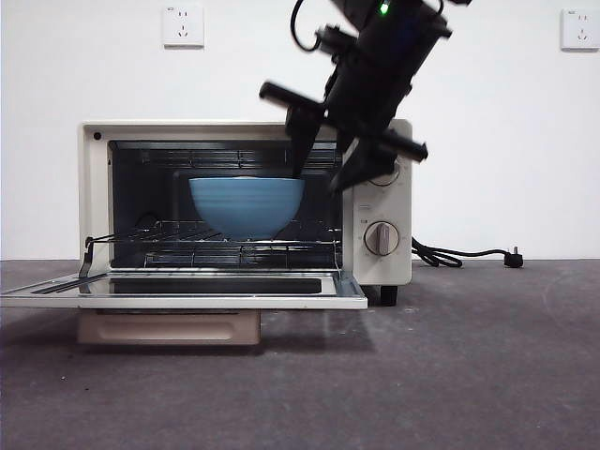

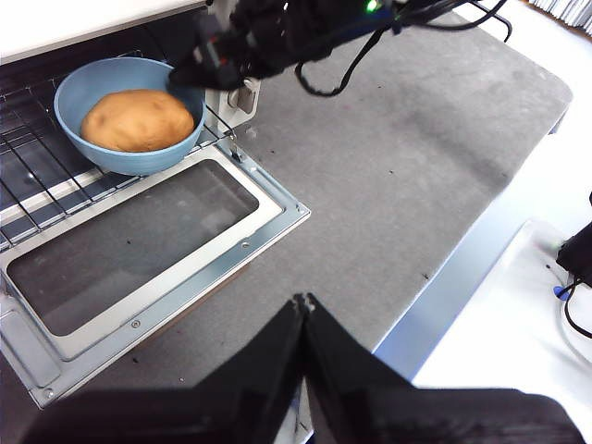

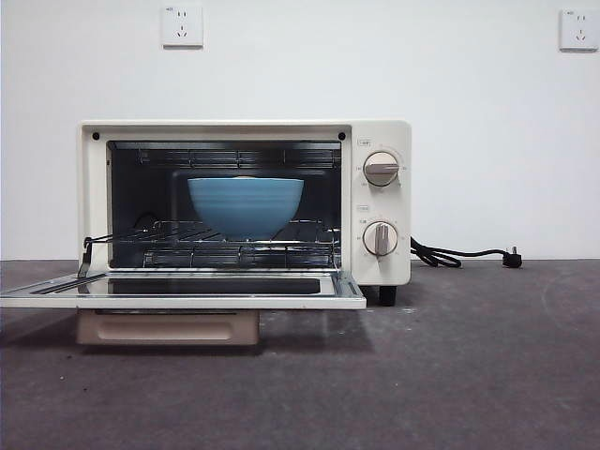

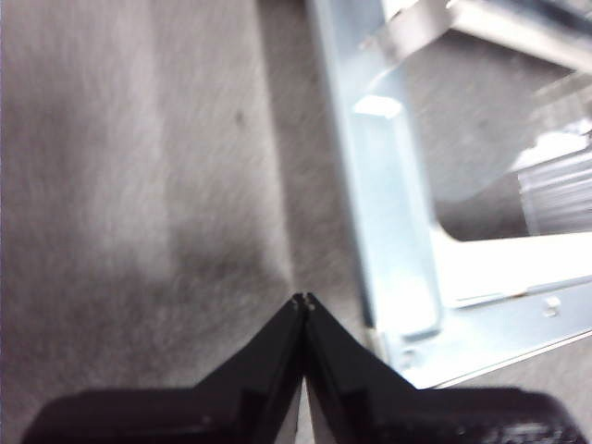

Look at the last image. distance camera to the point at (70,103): 12.9 cm
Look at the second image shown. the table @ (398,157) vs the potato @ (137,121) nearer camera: the potato
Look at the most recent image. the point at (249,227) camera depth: 15.1 cm
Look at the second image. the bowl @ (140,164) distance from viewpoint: 36.6 cm
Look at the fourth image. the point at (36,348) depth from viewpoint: 11.0 cm
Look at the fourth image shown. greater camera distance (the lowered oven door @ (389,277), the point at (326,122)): the point at (326,122)
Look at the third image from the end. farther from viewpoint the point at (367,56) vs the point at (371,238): the point at (367,56)
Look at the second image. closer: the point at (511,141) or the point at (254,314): the point at (254,314)
